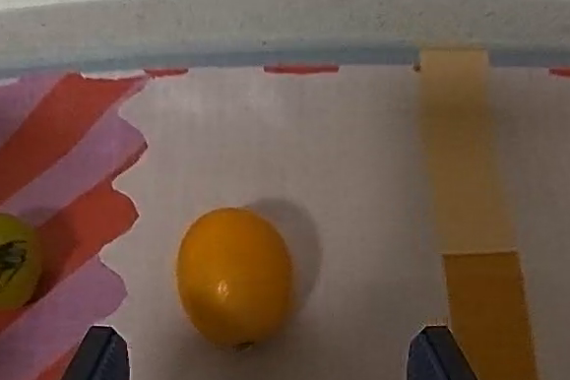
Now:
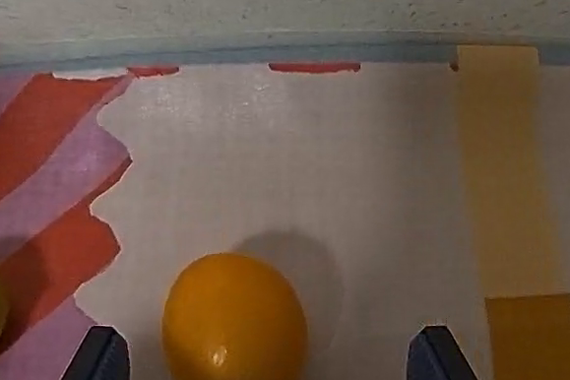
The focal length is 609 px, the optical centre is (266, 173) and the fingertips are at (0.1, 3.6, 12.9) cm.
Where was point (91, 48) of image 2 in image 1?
[112, 52]
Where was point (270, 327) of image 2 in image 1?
[264, 267]
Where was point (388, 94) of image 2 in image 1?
[362, 91]
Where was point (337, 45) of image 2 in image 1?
[319, 50]
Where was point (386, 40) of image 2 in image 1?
[360, 46]
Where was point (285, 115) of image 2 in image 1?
[275, 109]
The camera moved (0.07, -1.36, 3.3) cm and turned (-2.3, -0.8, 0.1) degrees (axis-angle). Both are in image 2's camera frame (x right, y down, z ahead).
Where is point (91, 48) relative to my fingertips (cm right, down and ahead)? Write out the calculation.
Same point in image 1: (112, 52)
Lens distortion: too large to triangulate
Estimated depth ≈ 17.3 cm
Right of the camera ≈ -5.2 cm
Down from the camera ≈ -3.7 cm
Offset = (right, down, depth) - fingertips = (-5.2, -3.7, 17.3) - (0.1, 3.6, 12.9) = (-5.3, -7.3, 4.4) cm
Between the fingers? no
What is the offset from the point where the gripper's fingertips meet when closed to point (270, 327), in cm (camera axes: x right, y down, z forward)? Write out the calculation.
Same point in image 1: (264, 267)
Lens distortion: small
With the camera's turn undone = (264, 267) rotated by (2.3, 0.8, -0.1) degrees = (273, 242)
Shift in y = 242 - 327 = -85 px
Pixels from centre = 242 - 173 = 69 px
Depth = (focal length × move down - pixels from centre × move ahead) / shift = (609 × (-1.36) - 69 × 3.3) / (-85) = (-828.24 - 227.7) / (-85) = -1055.94 / (-85) = 12.4 cm
Right of the camera = (x - centre x) × depth / focal length = (270 - 266) × 12.4 / 609 = 0.1 cm
Down from the camera = (y - centre y) × depth / focal length = (327 - 173) × 12.4 / 609 = 3.1 cm
Offset = (right, down, depth) - fingertips = (0.1, 3.1, 12.4) - (0.1, 3.6, 12.9) = (0.0, -0.5, -0.5) cm
Between the fingers? yes
